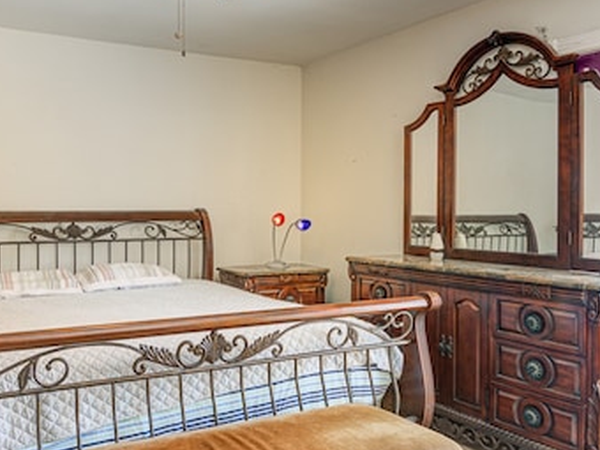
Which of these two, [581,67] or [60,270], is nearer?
[581,67]

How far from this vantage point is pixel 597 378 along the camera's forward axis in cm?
283

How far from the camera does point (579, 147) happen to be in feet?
11.0

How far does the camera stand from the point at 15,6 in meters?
3.72

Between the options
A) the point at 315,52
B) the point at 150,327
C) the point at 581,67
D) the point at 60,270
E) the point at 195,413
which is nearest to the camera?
the point at 150,327

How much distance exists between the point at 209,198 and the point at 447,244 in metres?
2.11

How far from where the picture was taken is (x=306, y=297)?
195 inches

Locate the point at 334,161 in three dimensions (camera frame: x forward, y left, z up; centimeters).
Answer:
(523, -29, 56)

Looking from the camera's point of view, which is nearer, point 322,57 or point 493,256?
point 493,256

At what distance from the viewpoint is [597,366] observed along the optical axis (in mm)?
2834

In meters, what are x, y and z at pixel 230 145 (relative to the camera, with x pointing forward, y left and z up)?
(5.25, 0.63, 0.71)

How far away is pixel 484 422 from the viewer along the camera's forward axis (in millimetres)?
3307

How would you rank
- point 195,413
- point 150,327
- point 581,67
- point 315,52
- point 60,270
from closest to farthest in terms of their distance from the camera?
point 150,327, point 195,413, point 581,67, point 60,270, point 315,52

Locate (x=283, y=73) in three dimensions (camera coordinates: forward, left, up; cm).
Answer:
(554, 17, 143)

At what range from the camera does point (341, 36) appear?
465cm

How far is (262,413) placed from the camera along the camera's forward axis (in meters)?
2.63

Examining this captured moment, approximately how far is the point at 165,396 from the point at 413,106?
2911 mm

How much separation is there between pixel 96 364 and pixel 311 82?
12.7 feet

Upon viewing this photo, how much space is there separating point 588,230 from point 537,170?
0.46 m

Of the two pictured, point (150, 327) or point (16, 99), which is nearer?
point (150, 327)

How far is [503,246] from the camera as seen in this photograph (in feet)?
12.2

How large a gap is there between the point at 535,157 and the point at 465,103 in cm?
63

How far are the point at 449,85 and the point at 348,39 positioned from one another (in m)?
1.10
